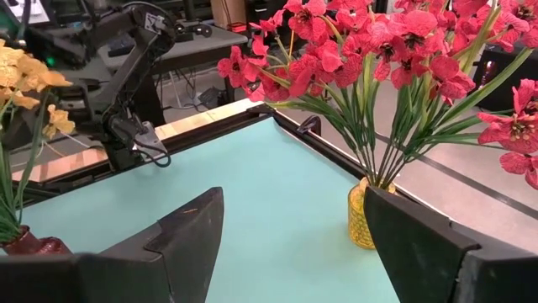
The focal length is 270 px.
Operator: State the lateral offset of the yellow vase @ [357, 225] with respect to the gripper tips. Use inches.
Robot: right: 4.2 inches
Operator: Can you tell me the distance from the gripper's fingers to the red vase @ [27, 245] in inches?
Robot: 14.7 inches
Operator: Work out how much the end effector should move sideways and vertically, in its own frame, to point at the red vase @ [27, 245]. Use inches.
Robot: left: 11.7 inches, down: 6.2 inches
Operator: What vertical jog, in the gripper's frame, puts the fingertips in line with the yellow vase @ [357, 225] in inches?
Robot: down: 7.0 inches
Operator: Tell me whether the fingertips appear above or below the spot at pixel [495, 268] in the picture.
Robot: above
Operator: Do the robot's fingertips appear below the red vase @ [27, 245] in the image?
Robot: no
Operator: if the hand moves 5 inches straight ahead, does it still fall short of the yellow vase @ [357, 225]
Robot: yes
